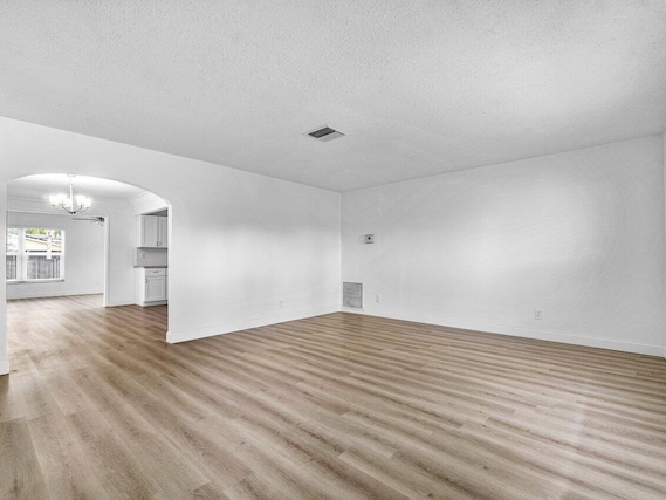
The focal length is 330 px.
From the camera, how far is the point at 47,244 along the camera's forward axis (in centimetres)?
980

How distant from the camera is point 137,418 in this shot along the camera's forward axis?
8.06 feet

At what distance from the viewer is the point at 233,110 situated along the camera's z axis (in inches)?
128

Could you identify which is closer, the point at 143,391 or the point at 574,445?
the point at 574,445

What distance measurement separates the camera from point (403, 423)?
7.83 feet

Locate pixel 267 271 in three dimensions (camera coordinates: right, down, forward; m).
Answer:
(-1.19, 0.38, 6.00)

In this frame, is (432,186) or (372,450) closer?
(372,450)

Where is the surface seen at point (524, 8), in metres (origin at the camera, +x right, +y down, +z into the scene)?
(1.09, -1.38, 1.91)

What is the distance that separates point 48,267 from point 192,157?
27.4 ft

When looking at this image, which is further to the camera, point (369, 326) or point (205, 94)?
point (369, 326)

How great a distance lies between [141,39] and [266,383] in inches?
114

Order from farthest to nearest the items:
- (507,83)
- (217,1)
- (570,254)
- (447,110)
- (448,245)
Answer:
(448,245)
(570,254)
(447,110)
(507,83)
(217,1)

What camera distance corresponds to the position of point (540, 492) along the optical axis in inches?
66.2

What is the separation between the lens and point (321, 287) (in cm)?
704

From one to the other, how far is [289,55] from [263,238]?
3.90 m

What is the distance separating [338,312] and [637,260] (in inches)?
194

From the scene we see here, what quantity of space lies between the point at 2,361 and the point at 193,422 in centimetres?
260

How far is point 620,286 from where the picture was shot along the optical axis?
13.9 ft

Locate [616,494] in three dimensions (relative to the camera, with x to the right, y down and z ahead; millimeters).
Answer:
(1406, 1216, 1669)

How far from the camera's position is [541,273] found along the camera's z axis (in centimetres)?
481

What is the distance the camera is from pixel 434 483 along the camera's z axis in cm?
175

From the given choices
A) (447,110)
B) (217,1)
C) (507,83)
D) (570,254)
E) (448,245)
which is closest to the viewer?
(217,1)

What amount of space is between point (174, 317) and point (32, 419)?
230 centimetres
